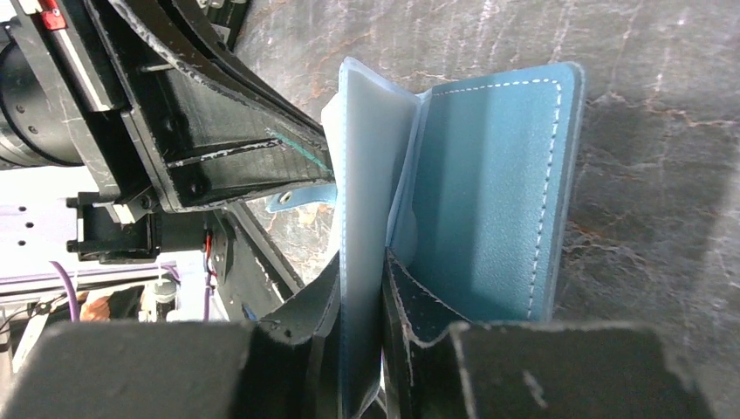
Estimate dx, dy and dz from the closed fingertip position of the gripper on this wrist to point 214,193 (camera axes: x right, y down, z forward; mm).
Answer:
(-70, -25, 25)

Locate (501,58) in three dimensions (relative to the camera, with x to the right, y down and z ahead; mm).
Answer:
(47, -55, 134)

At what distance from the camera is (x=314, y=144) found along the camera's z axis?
0.164 m

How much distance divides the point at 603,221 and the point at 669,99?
35 millimetres

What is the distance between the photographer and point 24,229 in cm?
36.9

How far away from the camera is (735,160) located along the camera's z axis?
8.4cm

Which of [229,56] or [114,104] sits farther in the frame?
[229,56]

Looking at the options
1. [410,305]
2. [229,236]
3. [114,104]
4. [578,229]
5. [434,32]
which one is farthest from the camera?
[229,236]

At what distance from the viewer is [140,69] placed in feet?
0.478

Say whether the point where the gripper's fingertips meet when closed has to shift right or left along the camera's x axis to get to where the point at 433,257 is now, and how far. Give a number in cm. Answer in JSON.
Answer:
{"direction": "right", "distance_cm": 2.5}

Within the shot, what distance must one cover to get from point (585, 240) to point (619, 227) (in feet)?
0.033

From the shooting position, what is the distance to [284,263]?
319 millimetres

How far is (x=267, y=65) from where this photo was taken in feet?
1.078

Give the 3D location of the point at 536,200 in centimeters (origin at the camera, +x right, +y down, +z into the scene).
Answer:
(4.7, -0.3, 10.6)

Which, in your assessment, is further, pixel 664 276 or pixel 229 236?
pixel 229 236

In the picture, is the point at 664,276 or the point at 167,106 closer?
the point at 664,276

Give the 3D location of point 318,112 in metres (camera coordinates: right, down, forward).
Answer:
(-0.033, -0.066, 0.251)

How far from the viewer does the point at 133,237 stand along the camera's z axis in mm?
419

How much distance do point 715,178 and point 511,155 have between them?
0.047m

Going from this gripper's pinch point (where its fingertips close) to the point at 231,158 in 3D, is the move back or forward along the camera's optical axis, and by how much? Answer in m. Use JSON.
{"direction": "forward", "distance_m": 0.020}

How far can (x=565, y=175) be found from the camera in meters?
0.102

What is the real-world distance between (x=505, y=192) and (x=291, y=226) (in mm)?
210

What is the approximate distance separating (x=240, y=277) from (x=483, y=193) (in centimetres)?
34.3

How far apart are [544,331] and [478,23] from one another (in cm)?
13.8

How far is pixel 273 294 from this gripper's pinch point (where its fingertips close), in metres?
0.206

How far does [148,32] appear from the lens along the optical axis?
135mm

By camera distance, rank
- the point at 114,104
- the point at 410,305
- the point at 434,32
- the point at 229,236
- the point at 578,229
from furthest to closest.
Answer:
the point at 229,236 > the point at 434,32 > the point at 114,104 > the point at 578,229 > the point at 410,305
